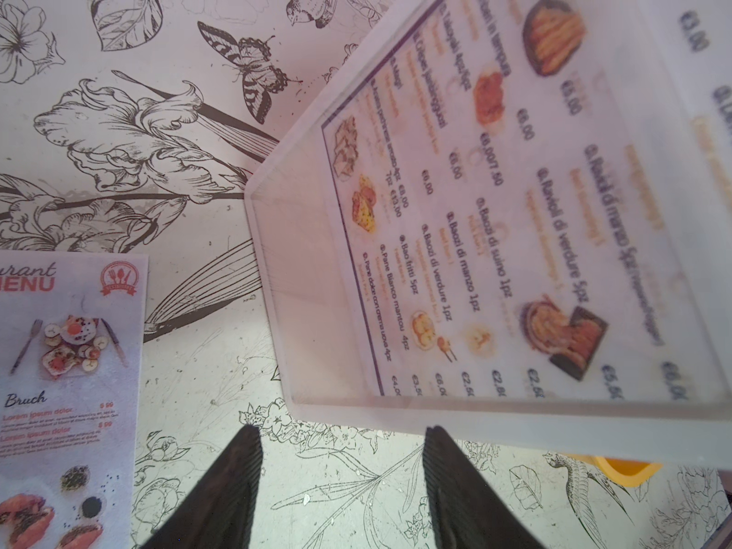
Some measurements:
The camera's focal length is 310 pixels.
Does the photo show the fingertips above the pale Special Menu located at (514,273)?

No.

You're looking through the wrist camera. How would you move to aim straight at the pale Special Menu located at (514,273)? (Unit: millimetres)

Move the gripper 56 mm right and 41 mm up.

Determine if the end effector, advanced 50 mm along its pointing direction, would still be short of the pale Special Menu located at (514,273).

no

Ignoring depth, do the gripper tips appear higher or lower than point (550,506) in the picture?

The gripper tips are higher in the picture.

